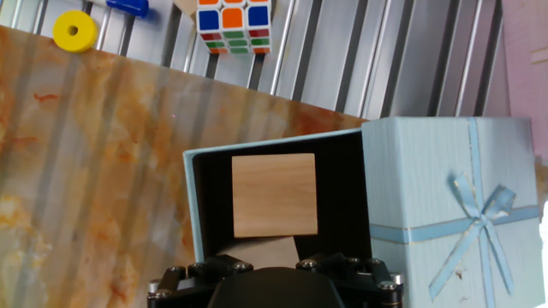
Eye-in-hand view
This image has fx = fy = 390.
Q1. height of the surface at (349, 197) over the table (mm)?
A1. 59mm

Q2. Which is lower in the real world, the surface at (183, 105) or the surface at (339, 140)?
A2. the surface at (183, 105)

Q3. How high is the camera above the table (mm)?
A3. 339mm

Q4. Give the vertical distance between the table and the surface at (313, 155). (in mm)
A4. 62mm

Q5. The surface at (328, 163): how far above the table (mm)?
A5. 59mm

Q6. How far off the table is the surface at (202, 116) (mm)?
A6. 0mm

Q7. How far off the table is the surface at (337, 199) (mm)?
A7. 58mm

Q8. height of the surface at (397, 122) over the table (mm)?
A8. 98mm

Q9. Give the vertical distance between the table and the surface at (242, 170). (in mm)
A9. 62mm

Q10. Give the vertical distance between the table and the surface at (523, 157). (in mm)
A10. 42mm

